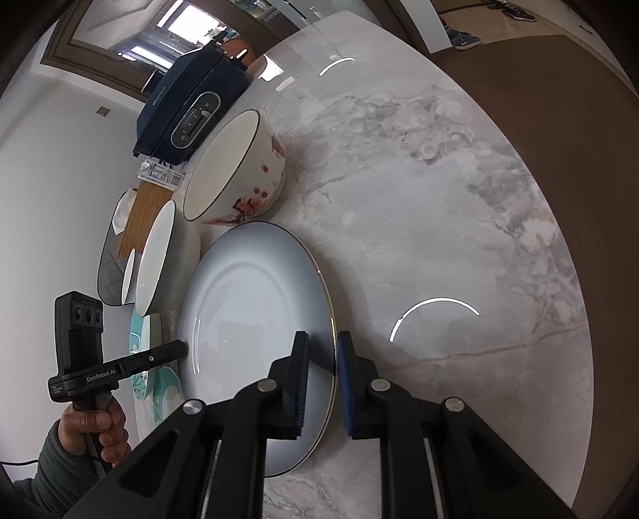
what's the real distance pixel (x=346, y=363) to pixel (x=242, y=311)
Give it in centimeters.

Roughly 11.0 centimeters

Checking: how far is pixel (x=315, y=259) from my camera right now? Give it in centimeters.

Roughly 16.2 centimeters

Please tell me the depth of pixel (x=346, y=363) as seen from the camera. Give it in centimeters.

Roughly 8.8 centimeters

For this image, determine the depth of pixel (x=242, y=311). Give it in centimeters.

Roughly 17.5 centimeters

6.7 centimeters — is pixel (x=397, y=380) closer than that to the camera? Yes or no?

No

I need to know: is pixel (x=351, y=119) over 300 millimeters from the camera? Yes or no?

No

